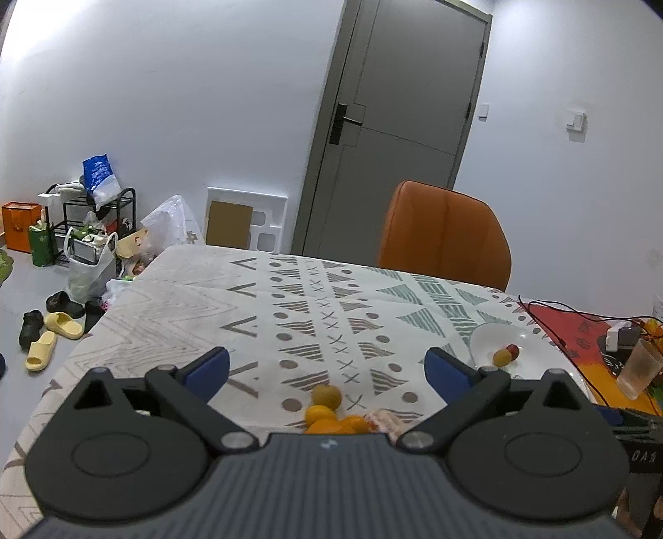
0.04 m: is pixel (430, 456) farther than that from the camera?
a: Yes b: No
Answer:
a
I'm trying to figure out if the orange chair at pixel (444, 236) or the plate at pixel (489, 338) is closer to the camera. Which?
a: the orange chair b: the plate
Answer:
b
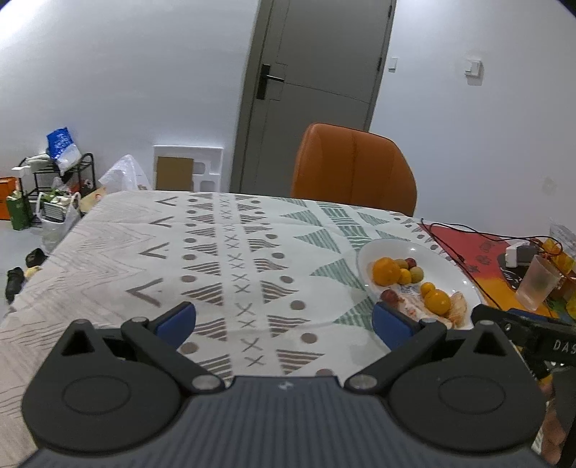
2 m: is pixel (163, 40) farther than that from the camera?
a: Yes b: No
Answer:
b
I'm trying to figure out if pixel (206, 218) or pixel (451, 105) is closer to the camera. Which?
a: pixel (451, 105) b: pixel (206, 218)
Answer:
b
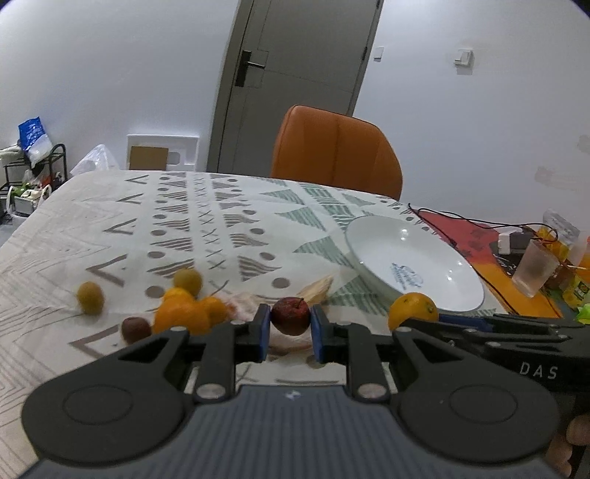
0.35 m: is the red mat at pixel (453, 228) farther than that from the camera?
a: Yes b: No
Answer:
a
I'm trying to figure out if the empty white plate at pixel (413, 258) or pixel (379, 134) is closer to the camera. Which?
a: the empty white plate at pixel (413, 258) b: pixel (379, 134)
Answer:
a
